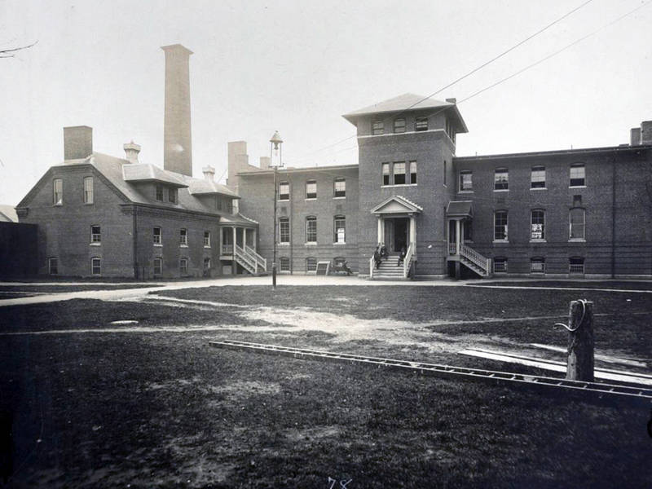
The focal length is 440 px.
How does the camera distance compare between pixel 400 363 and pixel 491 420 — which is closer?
pixel 491 420

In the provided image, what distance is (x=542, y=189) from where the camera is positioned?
32.8 metres

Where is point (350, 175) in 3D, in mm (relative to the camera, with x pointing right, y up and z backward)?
(2079, 5759, -37094)

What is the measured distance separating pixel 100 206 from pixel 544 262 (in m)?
31.6

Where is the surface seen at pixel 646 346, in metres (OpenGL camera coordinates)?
(6.11, -1.95, -8.45)

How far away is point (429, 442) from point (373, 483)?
0.94 m

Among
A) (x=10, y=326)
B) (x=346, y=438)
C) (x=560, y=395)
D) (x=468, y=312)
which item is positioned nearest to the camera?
(x=346, y=438)

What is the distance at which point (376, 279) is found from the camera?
29.3m

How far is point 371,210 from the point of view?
31.7 metres

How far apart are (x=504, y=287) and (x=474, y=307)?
30.8 ft

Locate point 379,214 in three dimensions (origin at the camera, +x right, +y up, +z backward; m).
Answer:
(3.76, 2.09, -31.23)

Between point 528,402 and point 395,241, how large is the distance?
28.2 m

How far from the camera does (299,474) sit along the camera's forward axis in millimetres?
3598

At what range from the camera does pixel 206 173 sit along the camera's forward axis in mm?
41062

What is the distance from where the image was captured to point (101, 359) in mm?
7477

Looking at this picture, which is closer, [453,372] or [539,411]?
[539,411]

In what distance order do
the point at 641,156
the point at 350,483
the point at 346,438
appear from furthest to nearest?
the point at 641,156
the point at 346,438
the point at 350,483

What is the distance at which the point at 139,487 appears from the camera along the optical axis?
344 cm

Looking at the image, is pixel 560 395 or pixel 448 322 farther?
pixel 448 322

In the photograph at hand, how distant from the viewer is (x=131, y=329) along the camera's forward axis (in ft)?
34.5

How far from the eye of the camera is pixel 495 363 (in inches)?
281

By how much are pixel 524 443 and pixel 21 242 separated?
115 ft

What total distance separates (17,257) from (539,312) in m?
32.5
